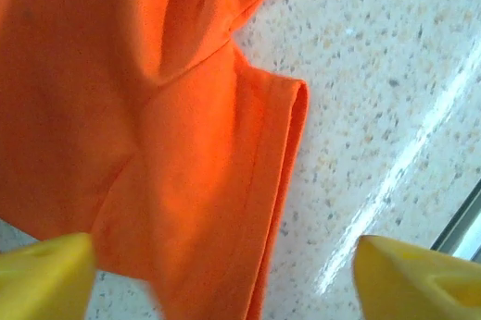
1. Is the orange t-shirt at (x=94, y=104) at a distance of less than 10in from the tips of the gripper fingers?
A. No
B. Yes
B
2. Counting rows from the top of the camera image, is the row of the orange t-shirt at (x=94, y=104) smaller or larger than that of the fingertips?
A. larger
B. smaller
B
